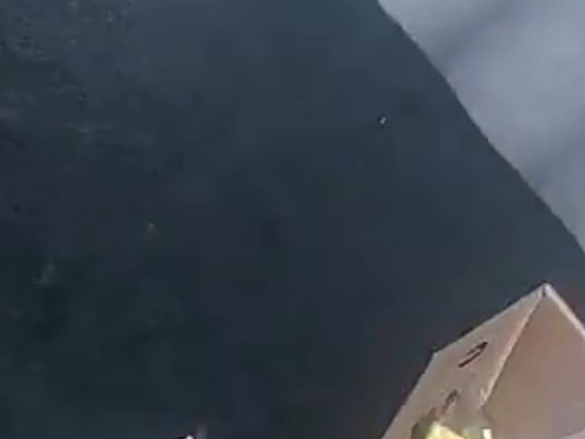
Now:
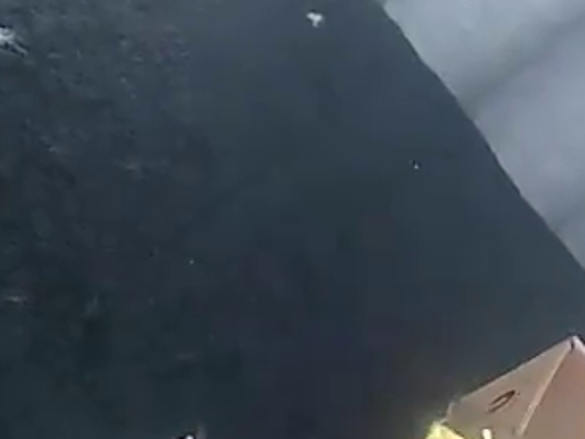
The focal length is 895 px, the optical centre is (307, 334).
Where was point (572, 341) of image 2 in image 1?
[543, 289]
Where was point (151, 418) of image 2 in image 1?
[115, 386]
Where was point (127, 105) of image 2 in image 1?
[78, 67]
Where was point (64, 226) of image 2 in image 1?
[15, 193]
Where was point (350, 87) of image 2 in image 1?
[313, 42]
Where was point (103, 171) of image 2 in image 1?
[55, 135]
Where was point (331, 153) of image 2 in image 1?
[294, 109]
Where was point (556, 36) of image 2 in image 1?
out of view
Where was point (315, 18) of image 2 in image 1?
out of view
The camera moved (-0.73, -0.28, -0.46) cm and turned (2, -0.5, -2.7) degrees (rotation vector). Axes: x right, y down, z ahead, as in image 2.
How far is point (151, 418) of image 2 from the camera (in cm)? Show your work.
Same point in image 1: (115, 386)
Lens distortion: small
Corrected for the turn = (115, 386) rotated by (-2, 0.5, 2.7) degrees = (120, 408)
Shift in x = 120 − 151 = -31 px
Pixels from centre = 120 − 307 = -187 px
Depth = (focal length × move right − pixels from centre × move ahead) / shift = (895 × (-0.73) − (-187) × (-0.46)) / (-31) = (-653.35 − 86.02) / (-31) = -739.37 / (-31) = 23.9 cm
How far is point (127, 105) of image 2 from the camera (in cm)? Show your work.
Same point in image 1: (78, 67)
Lens distortion: small
Corrected for the turn = (78, 67) rotated by (-2, 0.5, 2.7) degrees = (100, 91)
Shift in x = 100 − 127 = -27 px
Pixels from centre = 100 − 307 = -207 px
Depth = (focal length × move right − pixels from centre × move ahead) / shift = (895 × (-0.73) − (-207) × (-0.46)) / (-27) = (-653.35 − 95.22) / (-27) = -748.57 / (-27) = 27.7 cm
